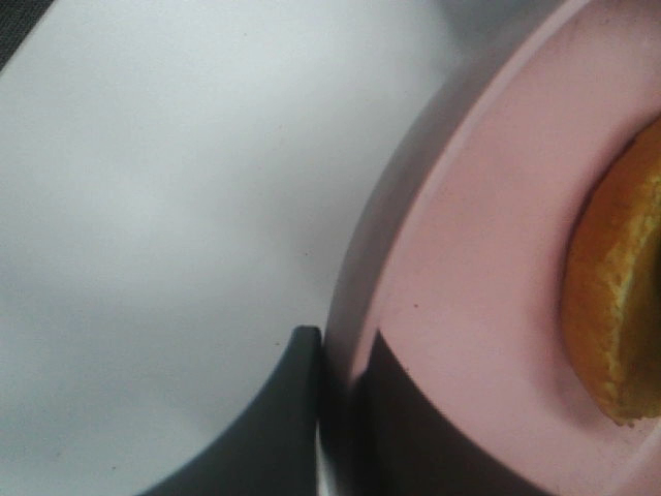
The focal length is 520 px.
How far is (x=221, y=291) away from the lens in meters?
0.221

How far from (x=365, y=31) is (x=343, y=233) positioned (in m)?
0.088

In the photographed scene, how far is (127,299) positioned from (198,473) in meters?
0.155

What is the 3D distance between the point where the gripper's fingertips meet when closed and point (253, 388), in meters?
0.134

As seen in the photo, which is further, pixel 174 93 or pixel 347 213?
pixel 347 213

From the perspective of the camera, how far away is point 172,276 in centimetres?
21.0

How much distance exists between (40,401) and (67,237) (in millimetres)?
66

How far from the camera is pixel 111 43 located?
0.179 metres

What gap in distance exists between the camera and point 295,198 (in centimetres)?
22.4

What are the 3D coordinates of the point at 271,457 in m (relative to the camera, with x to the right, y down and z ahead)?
(-0.008, 0.030, 0.068)

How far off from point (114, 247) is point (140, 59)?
0.070 m

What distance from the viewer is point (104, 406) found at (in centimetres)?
21.2

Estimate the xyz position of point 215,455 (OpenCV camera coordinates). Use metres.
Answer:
(-0.015, 0.030, 0.068)

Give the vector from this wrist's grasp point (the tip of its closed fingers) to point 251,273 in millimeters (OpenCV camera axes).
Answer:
(-35, -12, 104)

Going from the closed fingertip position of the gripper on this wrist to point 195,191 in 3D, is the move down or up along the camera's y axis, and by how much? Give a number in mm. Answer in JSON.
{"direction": "up", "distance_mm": 46}

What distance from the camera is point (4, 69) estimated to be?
0.170 meters

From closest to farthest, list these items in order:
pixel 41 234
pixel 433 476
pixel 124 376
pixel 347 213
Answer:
pixel 433 476 < pixel 41 234 < pixel 124 376 < pixel 347 213

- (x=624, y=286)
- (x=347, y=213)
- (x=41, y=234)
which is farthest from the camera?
(x=347, y=213)

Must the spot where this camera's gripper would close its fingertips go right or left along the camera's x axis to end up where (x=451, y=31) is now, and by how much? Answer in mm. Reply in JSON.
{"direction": "right", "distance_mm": 55}

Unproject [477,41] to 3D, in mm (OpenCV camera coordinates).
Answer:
(69, -88, 246)

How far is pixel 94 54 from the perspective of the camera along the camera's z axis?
17.8 centimetres

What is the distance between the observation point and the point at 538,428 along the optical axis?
163 mm

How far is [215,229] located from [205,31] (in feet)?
0.249

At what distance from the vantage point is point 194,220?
0.208m

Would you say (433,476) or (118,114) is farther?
(118,114)

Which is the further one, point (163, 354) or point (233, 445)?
point (163, 354)

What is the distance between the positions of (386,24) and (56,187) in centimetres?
14.6
